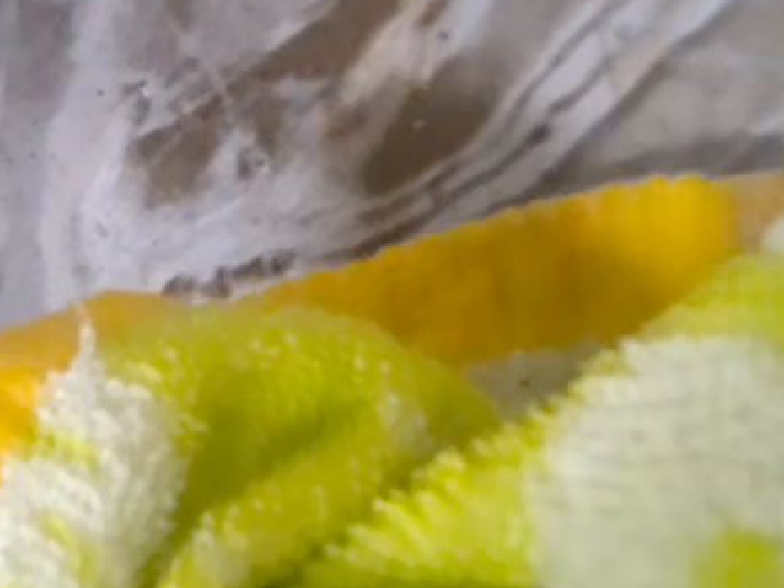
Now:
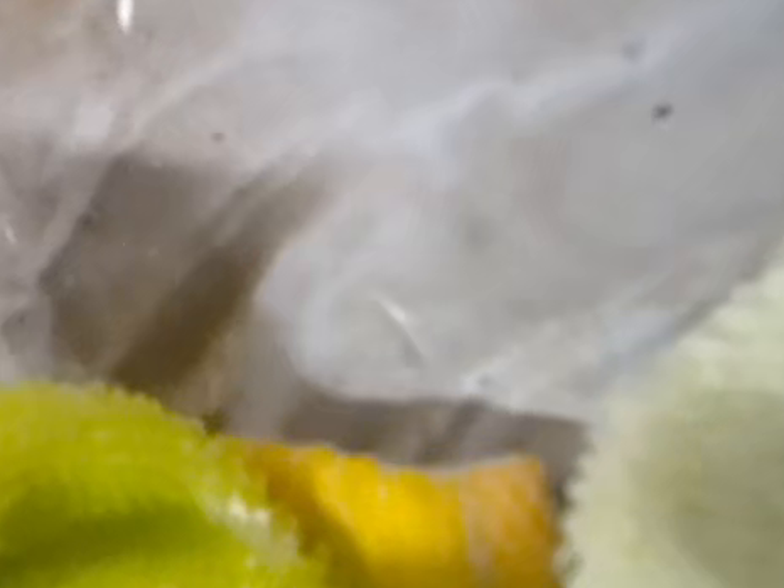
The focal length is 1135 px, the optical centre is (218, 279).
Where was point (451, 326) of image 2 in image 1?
out of view
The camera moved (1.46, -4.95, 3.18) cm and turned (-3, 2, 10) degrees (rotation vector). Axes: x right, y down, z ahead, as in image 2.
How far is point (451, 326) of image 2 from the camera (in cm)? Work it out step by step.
Match in image 1: out of view, so can't triangulate
Depth ≈ 8.0 cm
